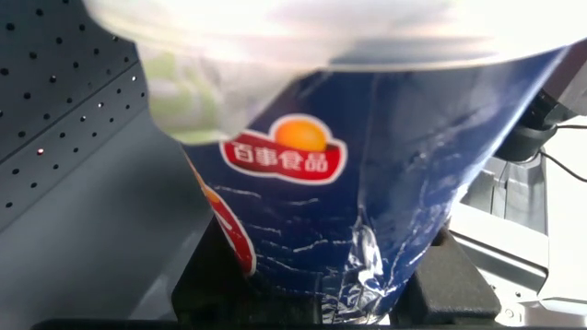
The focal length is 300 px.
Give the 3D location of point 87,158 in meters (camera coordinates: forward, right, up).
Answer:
(0.331, -0.226, 0.008)

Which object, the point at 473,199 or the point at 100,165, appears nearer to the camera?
the point at 100,165

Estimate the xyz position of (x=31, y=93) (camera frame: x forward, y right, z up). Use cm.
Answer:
(26.2, -22.7, 6.2)

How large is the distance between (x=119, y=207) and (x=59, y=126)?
97mm

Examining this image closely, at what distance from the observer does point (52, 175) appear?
0.305 metres

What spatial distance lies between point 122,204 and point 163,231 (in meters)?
0.055

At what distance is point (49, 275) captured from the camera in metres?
0.258

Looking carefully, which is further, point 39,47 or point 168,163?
point 168,163

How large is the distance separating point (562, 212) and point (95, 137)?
0.643 metres

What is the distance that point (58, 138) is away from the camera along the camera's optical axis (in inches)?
11.69

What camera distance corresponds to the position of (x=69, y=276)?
258 millimetres

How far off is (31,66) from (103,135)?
99 mm

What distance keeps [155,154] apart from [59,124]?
90 millimetres

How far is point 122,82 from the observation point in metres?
0.337

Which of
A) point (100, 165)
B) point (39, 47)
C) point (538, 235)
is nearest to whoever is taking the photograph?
point (39, 47)

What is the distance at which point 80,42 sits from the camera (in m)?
0.283

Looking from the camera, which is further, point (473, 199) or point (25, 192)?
point (473, 199)

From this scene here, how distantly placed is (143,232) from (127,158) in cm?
9.6

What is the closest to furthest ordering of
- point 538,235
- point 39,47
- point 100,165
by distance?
1. point 39,47
2. point 100,165
3. point 538,235

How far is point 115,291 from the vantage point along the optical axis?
0.253 meters

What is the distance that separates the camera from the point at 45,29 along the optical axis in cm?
25.3

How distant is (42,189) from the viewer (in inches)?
11.81

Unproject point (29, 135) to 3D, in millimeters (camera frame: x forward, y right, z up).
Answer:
(273, -238, 26)
